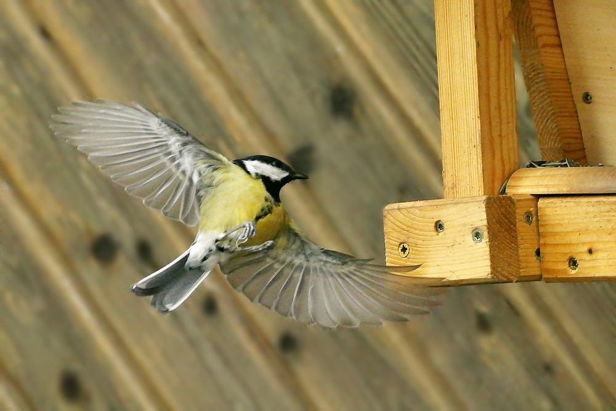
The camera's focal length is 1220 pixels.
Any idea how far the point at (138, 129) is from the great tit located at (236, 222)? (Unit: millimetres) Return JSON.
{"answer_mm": 82}
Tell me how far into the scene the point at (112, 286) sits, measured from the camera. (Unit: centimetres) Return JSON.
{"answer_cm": 73.5}
